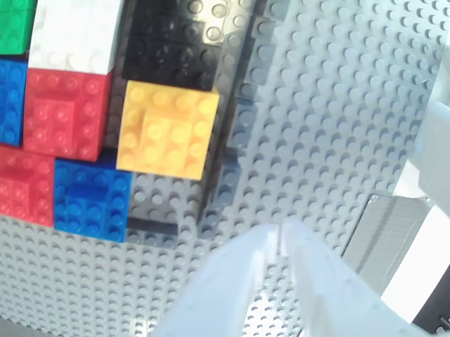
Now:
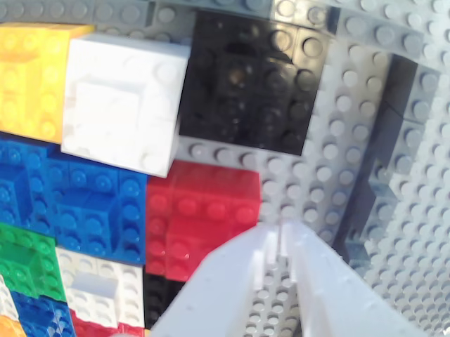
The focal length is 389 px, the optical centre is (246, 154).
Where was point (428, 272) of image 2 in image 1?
[362, 53]
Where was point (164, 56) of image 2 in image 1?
out of view
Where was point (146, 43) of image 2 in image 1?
out of view
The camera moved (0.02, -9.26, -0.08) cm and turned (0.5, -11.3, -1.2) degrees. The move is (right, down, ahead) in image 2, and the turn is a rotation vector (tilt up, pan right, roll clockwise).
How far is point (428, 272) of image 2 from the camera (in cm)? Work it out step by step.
Match in image 1: (362, 53)
Lens distortion: too large to triangulate
Estimated depth ≈ 14.3 cm
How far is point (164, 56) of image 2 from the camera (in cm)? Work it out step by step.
Match in image 1: out of view, so can't triangulate
Estimated depth ≈ 8.6 cm
